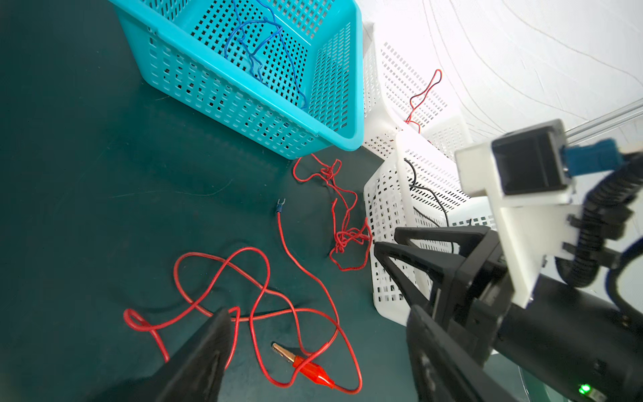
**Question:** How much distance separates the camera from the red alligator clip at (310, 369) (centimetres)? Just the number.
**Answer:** 22.1

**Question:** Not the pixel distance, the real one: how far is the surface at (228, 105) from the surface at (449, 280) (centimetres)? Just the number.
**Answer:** 24.3

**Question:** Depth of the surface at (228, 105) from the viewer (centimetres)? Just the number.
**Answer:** 23.6

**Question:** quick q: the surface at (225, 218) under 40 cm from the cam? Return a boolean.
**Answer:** true

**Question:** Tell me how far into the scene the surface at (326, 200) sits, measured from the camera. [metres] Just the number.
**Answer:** 0.339

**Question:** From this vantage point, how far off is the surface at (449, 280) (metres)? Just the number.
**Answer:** 0.143

